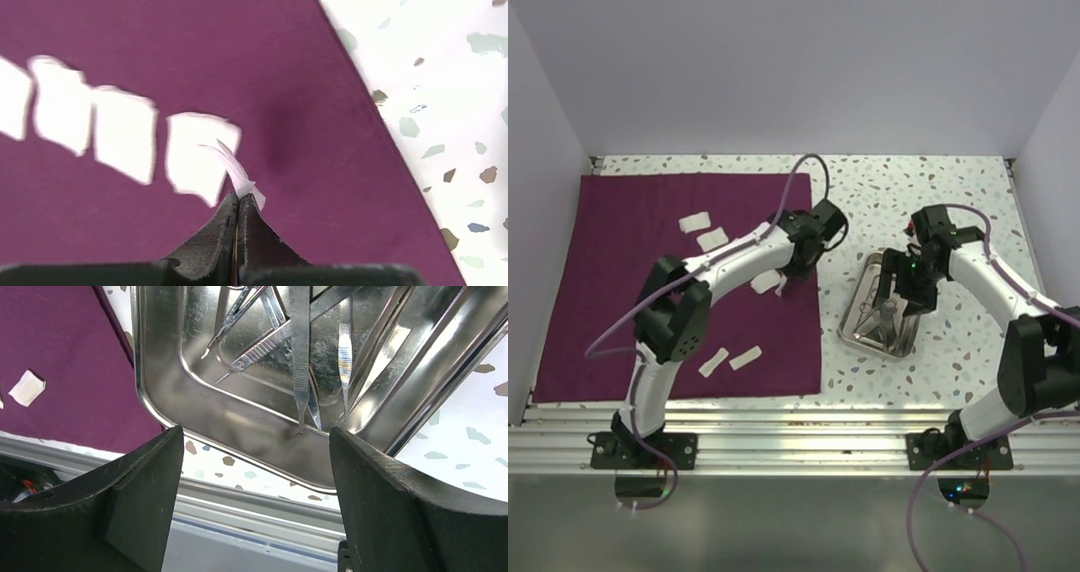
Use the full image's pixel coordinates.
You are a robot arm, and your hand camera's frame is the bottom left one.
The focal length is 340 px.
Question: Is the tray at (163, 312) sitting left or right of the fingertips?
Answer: left

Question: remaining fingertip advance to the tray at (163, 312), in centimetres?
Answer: 9.0 centimetres

